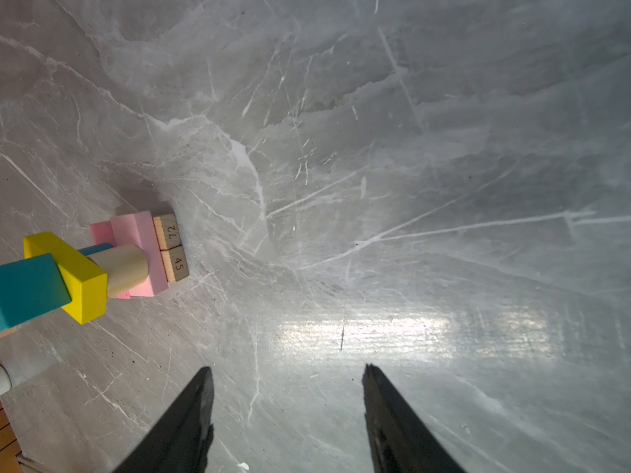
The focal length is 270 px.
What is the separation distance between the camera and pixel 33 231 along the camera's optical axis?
288 millimetres

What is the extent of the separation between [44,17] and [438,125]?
12.90 inches

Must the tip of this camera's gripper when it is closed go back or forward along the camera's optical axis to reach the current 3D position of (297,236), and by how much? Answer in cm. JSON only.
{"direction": "forward", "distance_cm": 7.5}

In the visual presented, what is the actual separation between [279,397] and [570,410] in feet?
0.558

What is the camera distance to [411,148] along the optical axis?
138 millimetres

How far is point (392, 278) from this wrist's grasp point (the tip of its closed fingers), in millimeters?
86

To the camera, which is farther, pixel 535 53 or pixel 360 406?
pixel 360 406

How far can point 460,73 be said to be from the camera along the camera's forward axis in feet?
0.408

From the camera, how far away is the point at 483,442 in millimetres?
163

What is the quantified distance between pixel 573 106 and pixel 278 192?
0.139 metres

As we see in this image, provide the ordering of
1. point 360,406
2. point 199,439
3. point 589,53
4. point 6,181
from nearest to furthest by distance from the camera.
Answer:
point 199,439
point 589,53
point 360,406
point 6,181

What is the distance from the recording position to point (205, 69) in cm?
16.4

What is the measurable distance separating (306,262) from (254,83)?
0.108 metres

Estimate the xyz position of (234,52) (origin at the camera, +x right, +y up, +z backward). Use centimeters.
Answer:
(-5.0, 10.6, -15.5)

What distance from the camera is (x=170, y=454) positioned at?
0.060 m

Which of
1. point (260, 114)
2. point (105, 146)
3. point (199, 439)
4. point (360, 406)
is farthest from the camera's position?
point (105, 146)

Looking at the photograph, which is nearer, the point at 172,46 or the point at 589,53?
the point at 589,53

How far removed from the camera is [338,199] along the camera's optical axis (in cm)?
15.6

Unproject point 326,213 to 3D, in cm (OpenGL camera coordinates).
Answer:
(0.6, 1.3, -16.0)

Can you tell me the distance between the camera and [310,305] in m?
0.180

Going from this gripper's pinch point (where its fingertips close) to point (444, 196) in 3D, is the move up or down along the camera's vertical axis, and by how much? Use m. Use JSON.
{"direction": "up", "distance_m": 0.067}

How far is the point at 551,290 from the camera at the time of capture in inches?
5.29

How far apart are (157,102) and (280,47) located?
103 mm

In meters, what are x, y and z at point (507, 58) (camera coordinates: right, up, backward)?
(0.080, 0.070, -0.119)

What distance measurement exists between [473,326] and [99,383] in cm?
41.1

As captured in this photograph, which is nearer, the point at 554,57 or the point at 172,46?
the point at 554,57

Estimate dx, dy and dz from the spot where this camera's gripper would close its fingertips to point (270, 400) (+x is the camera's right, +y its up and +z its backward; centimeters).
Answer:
(-2.7, -7.5, -11.8)
